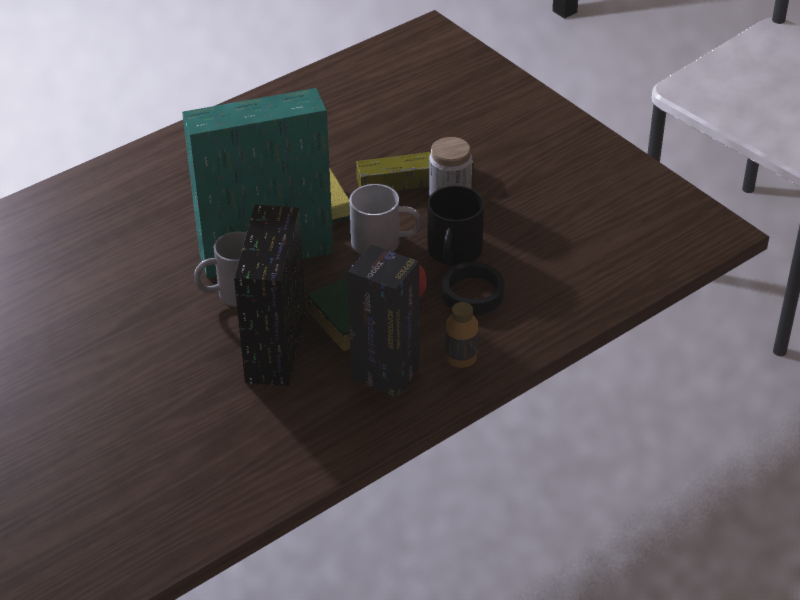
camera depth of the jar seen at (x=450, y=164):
2.54 m
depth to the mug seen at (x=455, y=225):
2.45 m
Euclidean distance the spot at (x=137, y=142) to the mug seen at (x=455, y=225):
0.63 m
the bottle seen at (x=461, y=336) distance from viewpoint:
2.29 m
